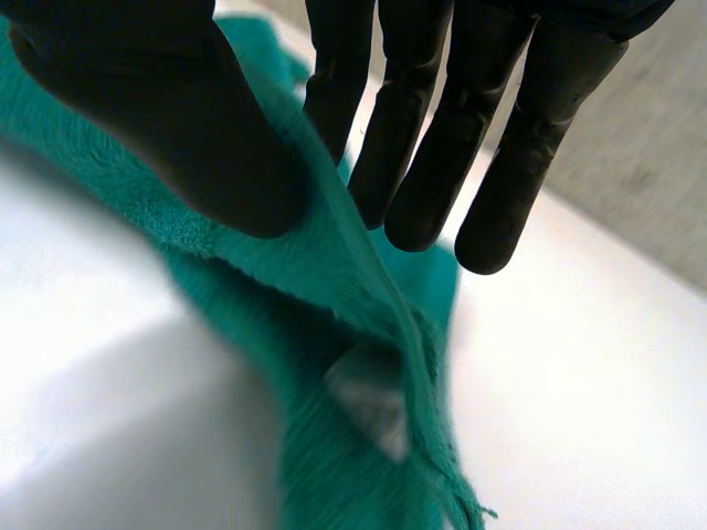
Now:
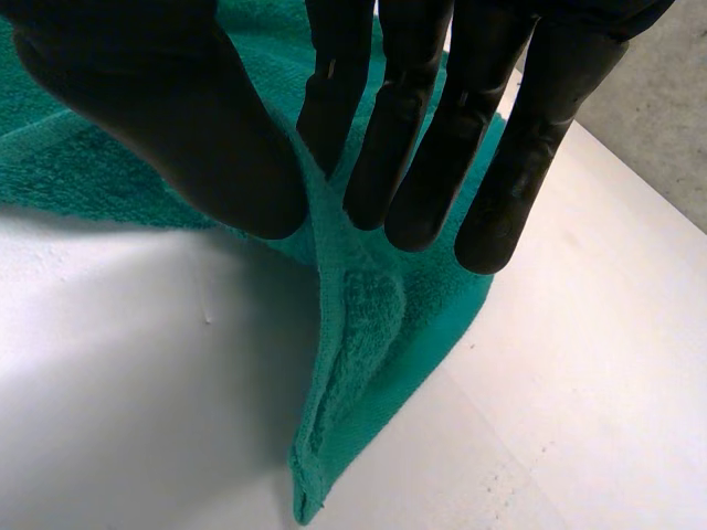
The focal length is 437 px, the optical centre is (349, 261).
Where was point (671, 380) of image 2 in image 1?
[659, 444]
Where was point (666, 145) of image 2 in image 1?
[593, 177]
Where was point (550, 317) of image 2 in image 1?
[514, 397]
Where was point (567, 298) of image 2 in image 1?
[529, 367]
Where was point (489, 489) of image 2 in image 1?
out of view
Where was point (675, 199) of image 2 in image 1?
[612, 228]
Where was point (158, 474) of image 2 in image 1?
out of view
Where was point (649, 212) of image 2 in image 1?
[591, 246]
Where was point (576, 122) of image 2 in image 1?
hidden
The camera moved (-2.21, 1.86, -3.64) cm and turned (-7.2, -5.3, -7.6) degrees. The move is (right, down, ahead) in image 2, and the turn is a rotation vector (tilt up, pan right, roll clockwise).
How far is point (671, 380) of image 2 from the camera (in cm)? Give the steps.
Match in image 1: (659, 444)
Lens distortion: small
Without the rotation = (659, 444) rotated by (7.2, 5.3, 7.6) degrees = (681, 435)
Parallax in y = 435 - 380 = 55 px
Pixels from centre = 435 - 261 = 174 px
Depth = (focal length · move down - pixels from centre · move ahead) / parallax = (437 · 1.86 - 174 · (-3.64)) / 55 = (812.82 - (-633.36)) / 55 = 1446.18 / 55 = 26.3 cm
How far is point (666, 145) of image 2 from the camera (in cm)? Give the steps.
Match in image 1: (593, 177)
Lens distortion: small
Without the rotation = (593, 177) rotated by (7.2, 5.3, 7.6) degrees = (671, 151)
Parallax in y = 151 - 145 = 6 px, too small to triangulate
Depth ≈ 54.9 cm
